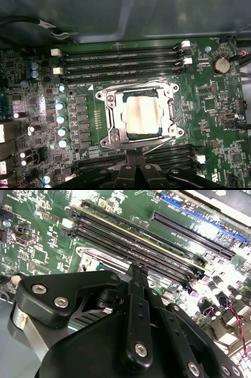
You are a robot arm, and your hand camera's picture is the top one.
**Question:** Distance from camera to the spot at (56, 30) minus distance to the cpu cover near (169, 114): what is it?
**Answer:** -34 millimetres.

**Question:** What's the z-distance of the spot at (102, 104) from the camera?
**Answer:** 183 millimetres.

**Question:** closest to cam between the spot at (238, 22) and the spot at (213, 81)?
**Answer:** The spot at (238, 22).

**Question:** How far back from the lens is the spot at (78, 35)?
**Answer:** 170 millimetres.

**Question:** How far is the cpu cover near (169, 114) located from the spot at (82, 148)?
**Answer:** 110 millimetres.

